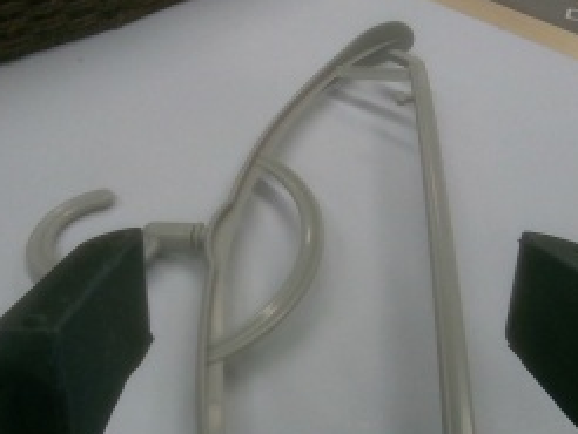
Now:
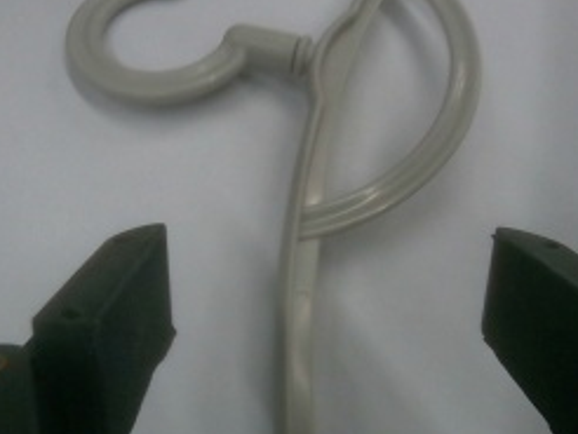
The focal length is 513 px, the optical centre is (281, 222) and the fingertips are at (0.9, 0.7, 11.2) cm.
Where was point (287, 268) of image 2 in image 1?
[201, 386]
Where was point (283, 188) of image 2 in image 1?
[195, 331]
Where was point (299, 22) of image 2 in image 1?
[193, 215]
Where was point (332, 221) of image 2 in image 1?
[235, 343]
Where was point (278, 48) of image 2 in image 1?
[180, 233]
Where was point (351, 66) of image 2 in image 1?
[234, 237]
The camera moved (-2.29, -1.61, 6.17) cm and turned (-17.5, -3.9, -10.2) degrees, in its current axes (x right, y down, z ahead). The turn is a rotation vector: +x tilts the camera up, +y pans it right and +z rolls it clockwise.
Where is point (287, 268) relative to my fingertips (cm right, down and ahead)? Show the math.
Same point in image 1: (201, 386)
Lens distortion: small
Corrected for the turn = (201, 386) rotated by (17.5, 3.9, 10.2) degrees = (227, 211)
Parallax in x = 227 - 287 = -60 px
Pixels from centre = 227 - 281 = -54 px
Depth = (focal length * move right - pixels from centre * move ahead) / parallax = (513 * (-2.29) - (-54) * 6.17) / (-60) = (-1174.77 - (-333.18)) / (-60) = -841.59 / (-60) = 14.0 cm
Right of the camera = (x - centre x) * depth / focal length = (287 - 281) * 14.0 / 513 = 0.2 cm
Down from the camera = (y - centre y) * depth / focal length = (268 - 222) * 14.0 / 513 = 1.3 cm
From the fingertips = (right, down, depth) - fingertips = (0.2, 1.3, 14.0) - (0.9, 0.7, 11.2) = (-0.7, 0.6, 2.8) cm
Is that point where the fingertips would close? no
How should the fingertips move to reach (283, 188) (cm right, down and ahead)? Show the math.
Same point in image 1: (195, 331)
Lens distortion: small
Corrected for the turn = (195, 331) rotated by (17.5, 3.9, 10.2) degrees = (228, 160)
Parallax in x = 228 - 283 = -55 px
Pixels from centre = 228 - 281 = -53 px
Depth = (focal length * move right - pixels from centre * move ahead) / parallax = (513 * (-2.29) - (-53) * 6.17) / (-55) = (-1174.77 - (-327.01)) / (-55) = -847.76 / (-55) = 15.4 cm
Right of the camera = (x - centre x) * depth / focal length = (283 - 281) * 15.4 / 513 = 0.1 cm
Down from the camera = (y - centre y) * depth / focal length = (188 - 222) * 15.4 / 513 = -1.0 cm
From the fingertips = (right, down, depth) - fingertips = (0.1, -1.0, 15.4) - (0.9, 0.7, 11.2) = (-0.8, -1.7, 4.2) cm
Is that point where the fingertips would close? no
